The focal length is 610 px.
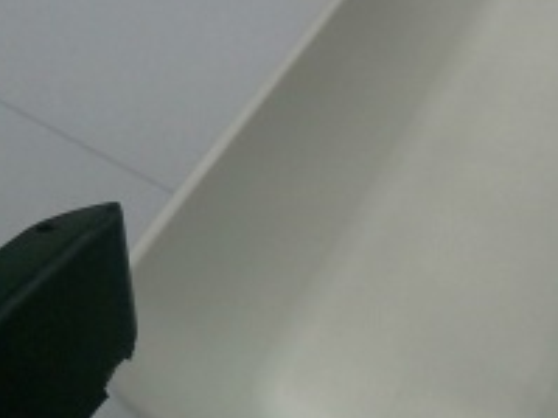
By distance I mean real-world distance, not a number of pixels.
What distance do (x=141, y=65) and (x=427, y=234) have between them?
0.16 m

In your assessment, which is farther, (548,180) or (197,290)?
(548,180)

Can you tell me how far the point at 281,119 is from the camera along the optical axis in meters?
0.16

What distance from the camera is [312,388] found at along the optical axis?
20.3 cm

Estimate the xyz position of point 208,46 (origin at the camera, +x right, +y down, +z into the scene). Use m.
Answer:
(-0.032, -0.077, 0.293)

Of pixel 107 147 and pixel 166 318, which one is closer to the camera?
pixel 166 318

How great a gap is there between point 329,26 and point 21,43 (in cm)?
21.5

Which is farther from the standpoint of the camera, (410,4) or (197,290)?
(410,4)

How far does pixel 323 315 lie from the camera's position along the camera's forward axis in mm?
213

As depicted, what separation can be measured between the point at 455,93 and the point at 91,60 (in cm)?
17.5

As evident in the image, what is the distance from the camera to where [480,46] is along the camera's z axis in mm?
250

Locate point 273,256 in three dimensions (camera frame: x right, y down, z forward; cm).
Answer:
(-0.1, 1.4, 18.7)

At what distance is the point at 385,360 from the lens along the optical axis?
0.20 m

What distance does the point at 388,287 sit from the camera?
21.4 centimetres

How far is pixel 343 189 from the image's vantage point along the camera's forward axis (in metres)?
0.21

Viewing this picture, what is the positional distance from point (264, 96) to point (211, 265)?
4.4 centimetres

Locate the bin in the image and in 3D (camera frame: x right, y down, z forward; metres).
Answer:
[511,206], at (0.086, -0.001, 0.216)

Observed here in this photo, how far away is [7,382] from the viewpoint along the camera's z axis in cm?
6.8
